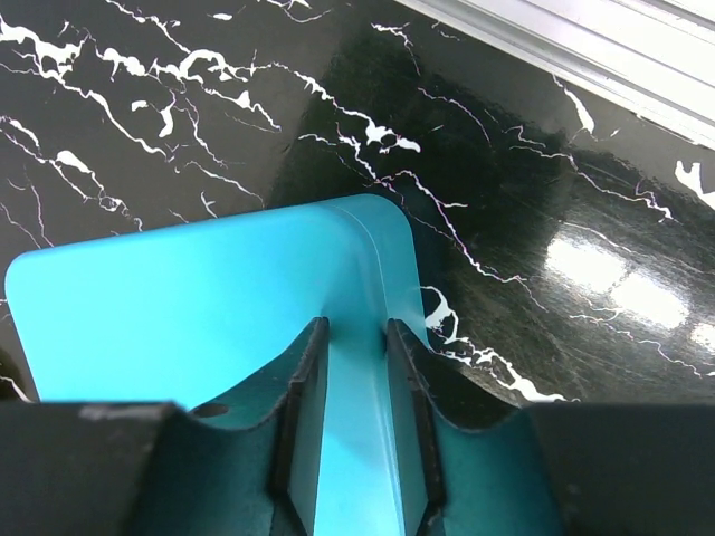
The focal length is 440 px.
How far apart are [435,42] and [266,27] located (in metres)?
0.081

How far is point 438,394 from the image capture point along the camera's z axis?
82mm

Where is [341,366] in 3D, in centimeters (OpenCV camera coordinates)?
(-0.7, 3.2, 14.9)

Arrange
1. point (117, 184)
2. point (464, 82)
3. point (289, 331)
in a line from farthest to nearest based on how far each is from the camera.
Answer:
point (117, 184), point (464, 82), point (289, 331)

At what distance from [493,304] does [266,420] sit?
0.491 ft

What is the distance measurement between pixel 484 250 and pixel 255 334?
103 mm

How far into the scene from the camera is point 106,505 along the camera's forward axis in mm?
30

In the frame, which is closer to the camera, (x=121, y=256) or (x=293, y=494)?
(x=293, y=494)

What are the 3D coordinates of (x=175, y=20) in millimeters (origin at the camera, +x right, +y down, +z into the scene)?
(-94, -127, 217)

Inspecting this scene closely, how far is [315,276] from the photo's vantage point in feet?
0.478

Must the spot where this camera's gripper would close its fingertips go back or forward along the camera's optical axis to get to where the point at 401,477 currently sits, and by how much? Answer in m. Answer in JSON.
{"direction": "back", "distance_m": 0.026}

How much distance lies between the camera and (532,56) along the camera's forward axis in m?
0.169

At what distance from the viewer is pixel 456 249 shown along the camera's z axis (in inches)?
7.71

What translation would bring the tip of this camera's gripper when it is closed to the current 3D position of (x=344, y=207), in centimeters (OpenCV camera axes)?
(-0.4, -4.2, 0.2)

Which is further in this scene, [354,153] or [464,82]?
[354,153]

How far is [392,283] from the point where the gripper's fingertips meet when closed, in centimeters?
2.3

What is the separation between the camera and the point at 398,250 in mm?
173

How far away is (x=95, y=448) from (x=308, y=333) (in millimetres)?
95

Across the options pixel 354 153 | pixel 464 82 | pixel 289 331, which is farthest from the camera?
pixel 354 153

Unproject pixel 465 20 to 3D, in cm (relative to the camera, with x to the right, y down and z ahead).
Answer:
(4.1, -10.1, 17.4)

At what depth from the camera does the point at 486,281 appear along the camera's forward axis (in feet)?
0.638

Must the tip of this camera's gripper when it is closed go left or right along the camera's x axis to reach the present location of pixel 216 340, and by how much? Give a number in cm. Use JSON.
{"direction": "left", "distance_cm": 5.3}

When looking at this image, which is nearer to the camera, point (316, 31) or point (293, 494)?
point (293, 494)

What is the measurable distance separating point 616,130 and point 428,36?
83 millimetres

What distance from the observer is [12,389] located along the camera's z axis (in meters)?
0.337

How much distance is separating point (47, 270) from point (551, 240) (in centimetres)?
21.6

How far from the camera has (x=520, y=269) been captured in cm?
18.9
